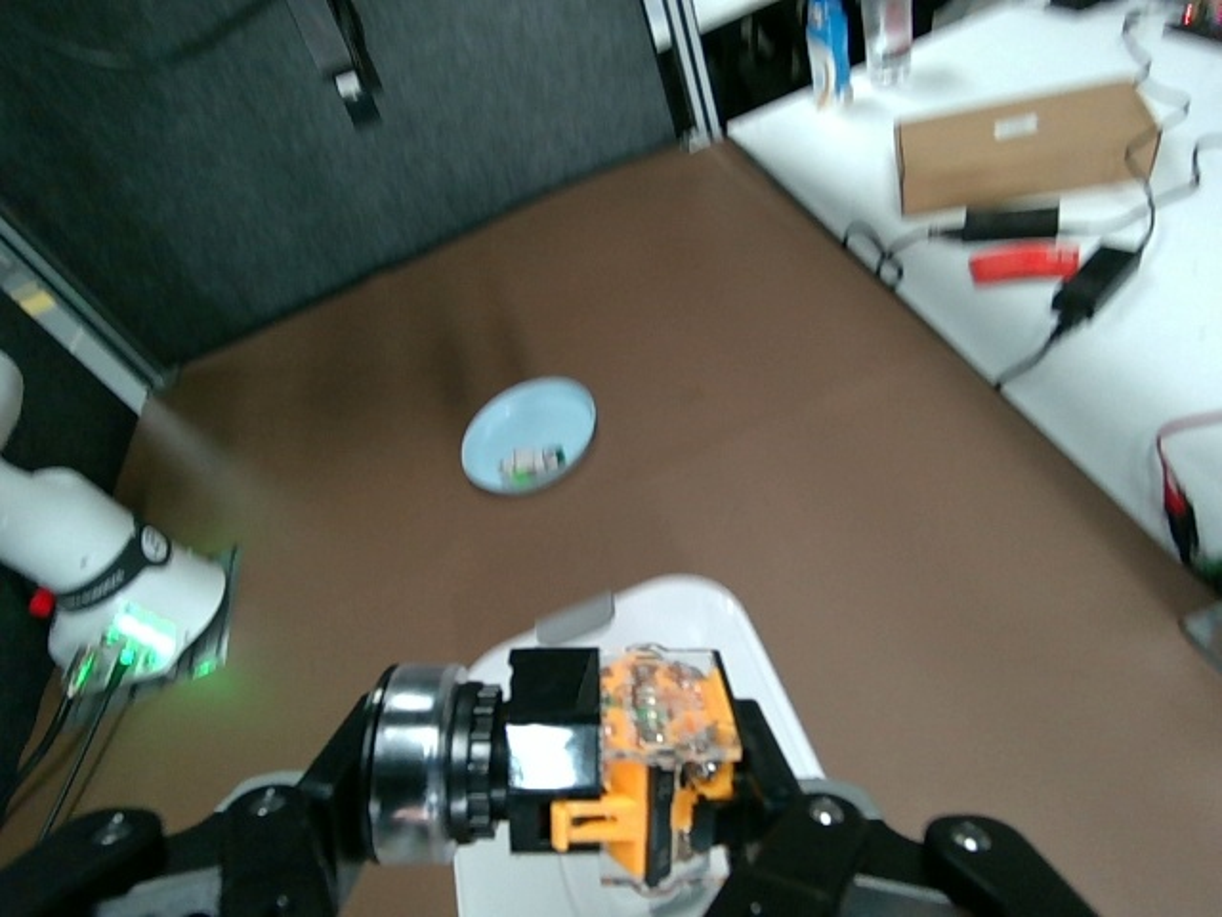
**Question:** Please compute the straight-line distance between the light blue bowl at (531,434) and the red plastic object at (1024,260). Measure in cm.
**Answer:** Just about 65.2 centimeters.

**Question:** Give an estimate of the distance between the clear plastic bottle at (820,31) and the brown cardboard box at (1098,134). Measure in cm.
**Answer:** About 53.8 centimeters apart.

